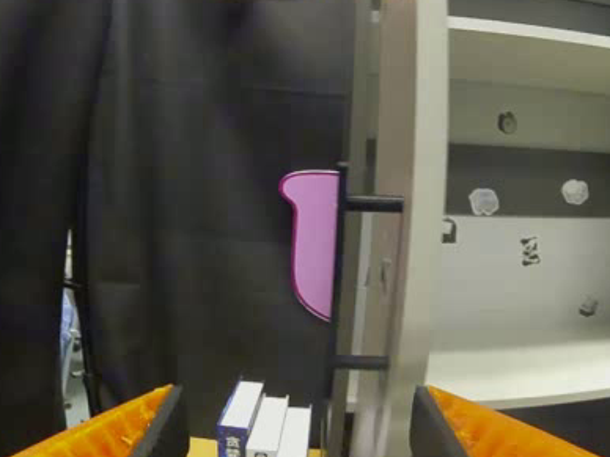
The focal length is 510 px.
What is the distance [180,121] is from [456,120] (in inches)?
16.96

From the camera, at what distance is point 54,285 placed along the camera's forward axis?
25.16 inches

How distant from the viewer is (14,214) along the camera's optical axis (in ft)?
1.78

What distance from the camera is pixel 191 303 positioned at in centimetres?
81.7

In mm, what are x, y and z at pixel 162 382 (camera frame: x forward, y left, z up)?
(826, 247, -313)

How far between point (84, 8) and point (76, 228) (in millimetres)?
389

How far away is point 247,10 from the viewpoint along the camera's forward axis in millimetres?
750

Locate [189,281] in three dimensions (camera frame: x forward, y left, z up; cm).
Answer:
(81.1, 19.0, -10.3)

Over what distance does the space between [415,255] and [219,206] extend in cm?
61.6

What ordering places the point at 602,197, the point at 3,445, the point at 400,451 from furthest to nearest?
the point at 602,197 → the point at 3,445 → the point at 400,451

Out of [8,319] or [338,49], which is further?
[338,49]

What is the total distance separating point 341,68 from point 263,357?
1.864 ft

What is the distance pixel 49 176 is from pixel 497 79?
0.64 m

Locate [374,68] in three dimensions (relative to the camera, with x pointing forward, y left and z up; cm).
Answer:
(42.9, -6.4, 16.3)

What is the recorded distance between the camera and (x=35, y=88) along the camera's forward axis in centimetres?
55.3

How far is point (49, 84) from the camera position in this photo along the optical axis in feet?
1.91

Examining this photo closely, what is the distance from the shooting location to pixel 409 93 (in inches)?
8.91

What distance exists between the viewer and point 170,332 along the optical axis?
81.9 cm

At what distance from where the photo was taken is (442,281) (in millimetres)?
709

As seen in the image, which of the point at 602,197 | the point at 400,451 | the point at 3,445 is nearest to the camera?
the point at 400,451

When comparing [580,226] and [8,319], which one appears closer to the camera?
[8,319]

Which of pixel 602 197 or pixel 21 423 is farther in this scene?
pixel 602 197

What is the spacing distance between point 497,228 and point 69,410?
2.640ft
